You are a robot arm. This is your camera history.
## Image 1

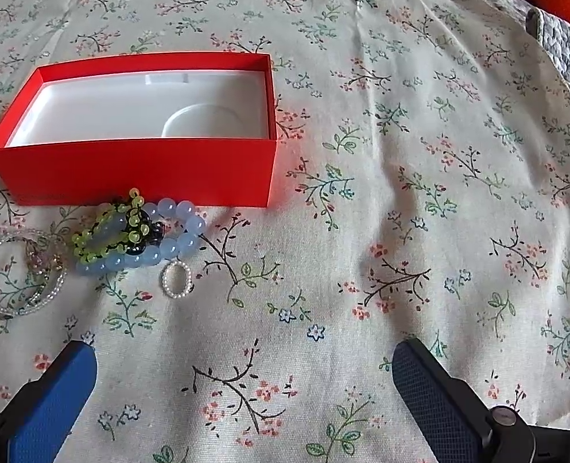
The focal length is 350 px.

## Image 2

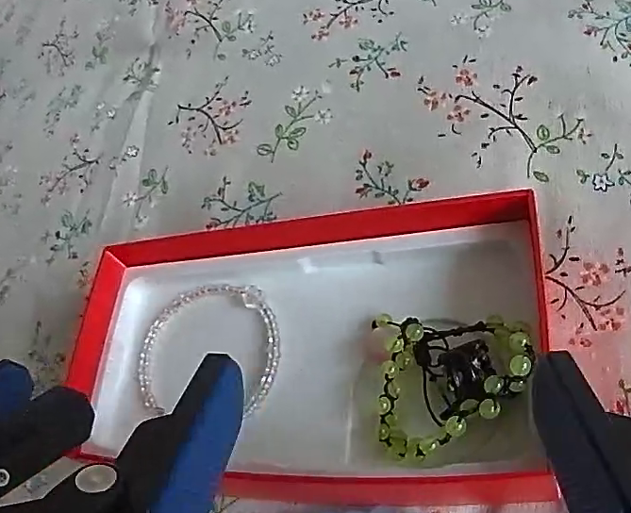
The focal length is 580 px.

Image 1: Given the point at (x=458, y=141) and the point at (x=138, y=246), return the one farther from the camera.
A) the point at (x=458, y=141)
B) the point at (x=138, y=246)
A)
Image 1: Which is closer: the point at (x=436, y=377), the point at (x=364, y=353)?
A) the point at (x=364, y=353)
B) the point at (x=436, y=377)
B)
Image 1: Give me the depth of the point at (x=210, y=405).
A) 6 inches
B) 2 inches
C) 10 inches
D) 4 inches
A)
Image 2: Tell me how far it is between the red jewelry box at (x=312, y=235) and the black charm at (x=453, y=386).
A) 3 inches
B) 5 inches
A)
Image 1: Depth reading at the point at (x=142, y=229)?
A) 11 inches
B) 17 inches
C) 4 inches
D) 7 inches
D)
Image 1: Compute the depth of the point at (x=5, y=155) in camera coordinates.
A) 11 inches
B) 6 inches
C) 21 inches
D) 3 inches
B)
